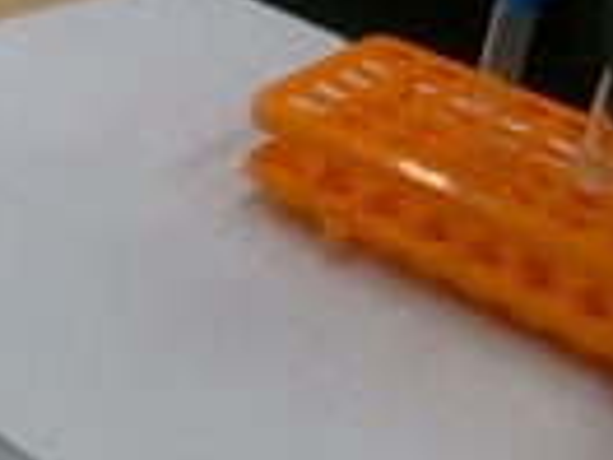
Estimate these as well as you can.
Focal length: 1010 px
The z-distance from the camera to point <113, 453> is 29 cm.
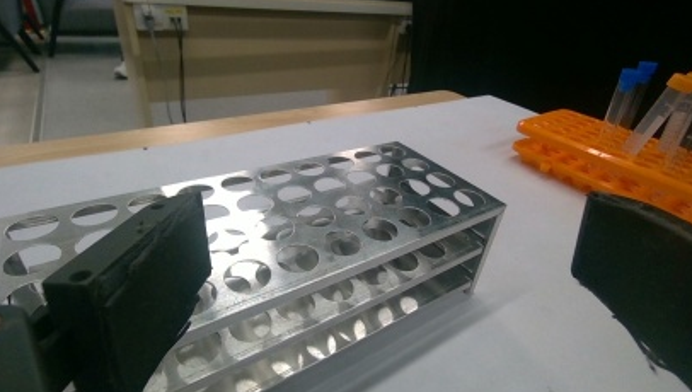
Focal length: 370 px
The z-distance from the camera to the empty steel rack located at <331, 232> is 18 cm.
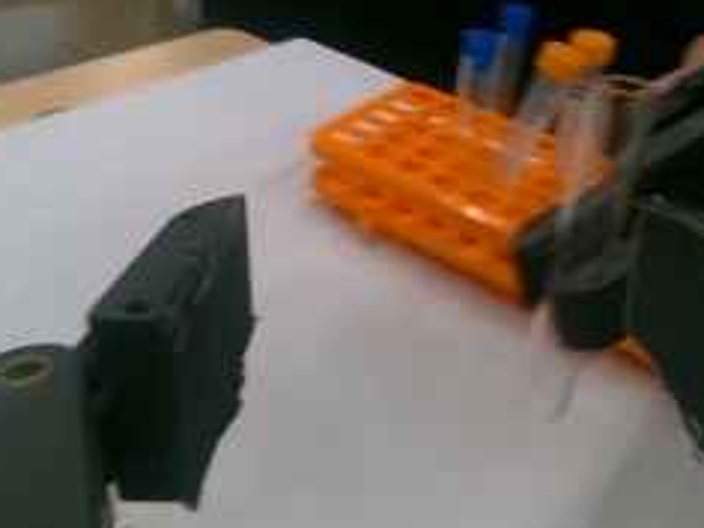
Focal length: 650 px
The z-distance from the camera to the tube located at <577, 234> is 16 cm.
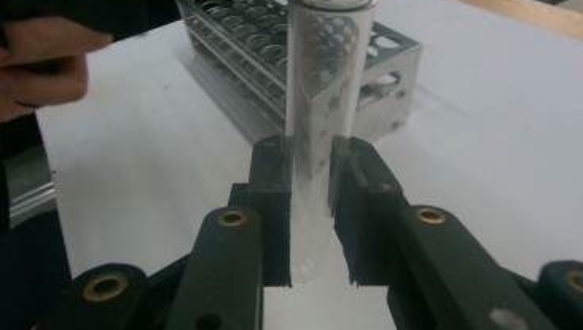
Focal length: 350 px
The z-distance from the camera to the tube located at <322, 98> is 8 cm.
